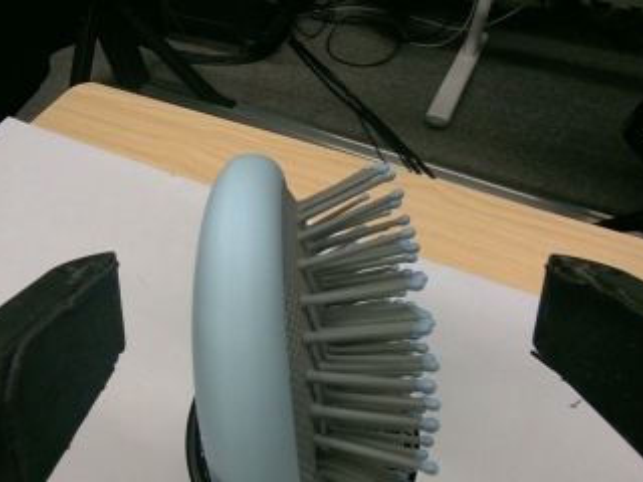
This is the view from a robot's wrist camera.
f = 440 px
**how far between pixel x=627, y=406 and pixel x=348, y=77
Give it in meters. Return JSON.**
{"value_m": 1.52}

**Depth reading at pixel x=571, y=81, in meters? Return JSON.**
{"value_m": 1.47}

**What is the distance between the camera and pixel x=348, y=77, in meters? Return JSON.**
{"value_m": 1.49}

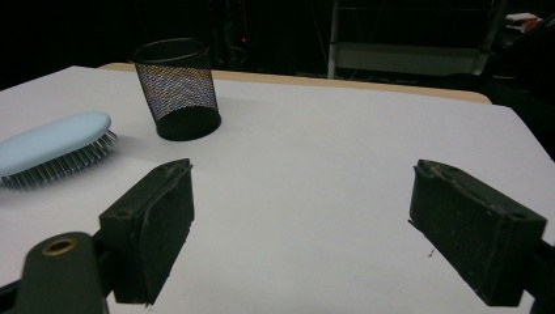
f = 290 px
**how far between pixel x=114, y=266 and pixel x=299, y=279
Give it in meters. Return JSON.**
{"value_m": 0.15}

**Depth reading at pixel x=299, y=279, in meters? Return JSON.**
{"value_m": 0.19}

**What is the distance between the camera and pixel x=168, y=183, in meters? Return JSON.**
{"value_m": 0.08}

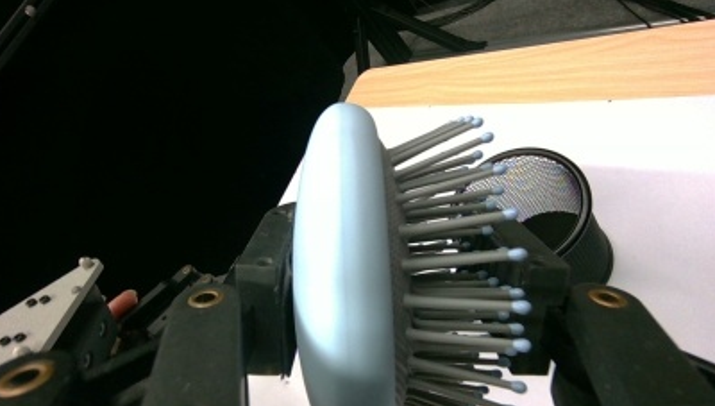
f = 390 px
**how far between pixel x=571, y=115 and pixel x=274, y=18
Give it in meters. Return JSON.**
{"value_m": 1.23}

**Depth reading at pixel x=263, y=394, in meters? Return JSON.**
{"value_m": 0.44}

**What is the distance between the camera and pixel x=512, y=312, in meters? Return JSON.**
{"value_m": 0.08}

